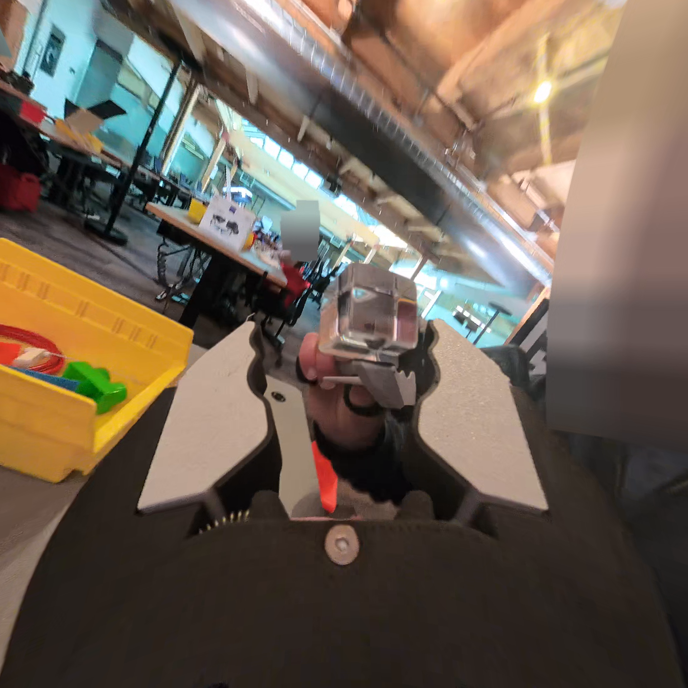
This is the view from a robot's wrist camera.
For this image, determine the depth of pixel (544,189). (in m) 3.86 metres
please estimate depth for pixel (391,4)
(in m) 2.80 metres
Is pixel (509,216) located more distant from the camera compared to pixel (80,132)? yep
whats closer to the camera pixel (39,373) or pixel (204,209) pixel (39,373)
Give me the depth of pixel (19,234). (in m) 2.09 metres
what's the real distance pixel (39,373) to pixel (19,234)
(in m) 2.86 metres
